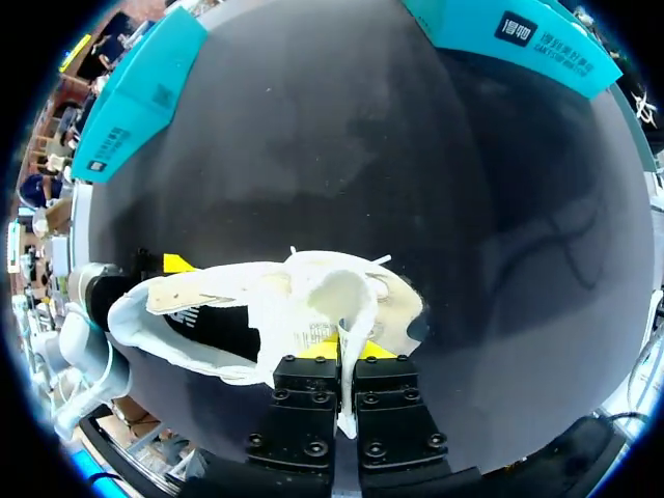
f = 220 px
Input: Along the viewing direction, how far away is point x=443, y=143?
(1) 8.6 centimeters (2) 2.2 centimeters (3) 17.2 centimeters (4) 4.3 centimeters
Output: 3
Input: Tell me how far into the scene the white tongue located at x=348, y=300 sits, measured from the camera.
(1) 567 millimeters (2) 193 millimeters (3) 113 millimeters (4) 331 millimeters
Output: 3
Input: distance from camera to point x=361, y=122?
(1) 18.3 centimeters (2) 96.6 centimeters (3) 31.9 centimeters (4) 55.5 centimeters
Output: 1
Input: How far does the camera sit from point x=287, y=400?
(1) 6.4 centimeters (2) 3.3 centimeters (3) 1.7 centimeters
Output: 1
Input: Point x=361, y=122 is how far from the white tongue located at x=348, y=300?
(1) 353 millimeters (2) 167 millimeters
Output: 2
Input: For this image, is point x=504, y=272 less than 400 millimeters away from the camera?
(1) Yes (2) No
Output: 1
